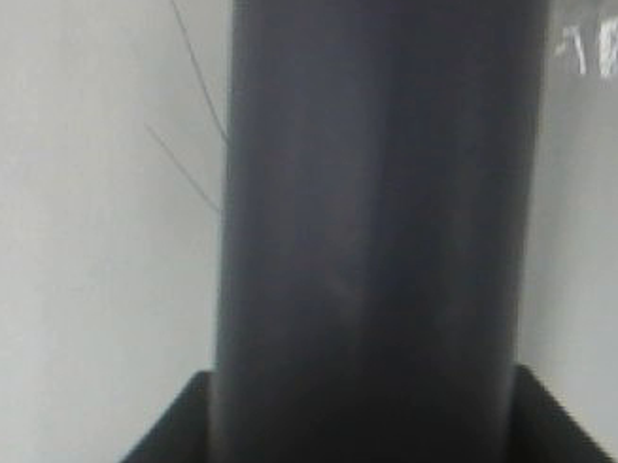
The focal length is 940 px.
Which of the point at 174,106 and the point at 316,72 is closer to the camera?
the point at 316,72

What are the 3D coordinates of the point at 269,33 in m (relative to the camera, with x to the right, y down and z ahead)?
(-0.004, -0.018, 0.087)

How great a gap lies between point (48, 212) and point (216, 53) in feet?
0.160

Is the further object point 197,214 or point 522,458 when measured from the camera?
point 197,214

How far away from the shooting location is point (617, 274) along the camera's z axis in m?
0.205

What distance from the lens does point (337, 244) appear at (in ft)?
0.284

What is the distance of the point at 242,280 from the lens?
0.092 m

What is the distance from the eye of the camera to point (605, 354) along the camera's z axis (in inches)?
8.26

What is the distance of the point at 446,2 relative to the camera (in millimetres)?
83

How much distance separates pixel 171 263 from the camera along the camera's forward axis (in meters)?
0.204

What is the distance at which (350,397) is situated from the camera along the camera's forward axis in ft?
0.289

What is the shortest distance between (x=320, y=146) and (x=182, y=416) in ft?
0.117

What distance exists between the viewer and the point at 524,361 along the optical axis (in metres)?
0.210

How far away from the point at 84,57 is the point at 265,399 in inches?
4.80

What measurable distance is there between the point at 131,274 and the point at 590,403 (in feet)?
0.347

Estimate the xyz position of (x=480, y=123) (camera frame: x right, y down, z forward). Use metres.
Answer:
(0.016, -0.010, 0.086)

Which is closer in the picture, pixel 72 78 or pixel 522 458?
pixel 522 458

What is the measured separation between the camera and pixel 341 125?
0.085 metres

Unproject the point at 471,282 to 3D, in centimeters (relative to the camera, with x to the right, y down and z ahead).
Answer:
(1.5, 0.5, 8.9)

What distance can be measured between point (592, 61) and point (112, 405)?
127 mm

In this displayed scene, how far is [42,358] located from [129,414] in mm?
22
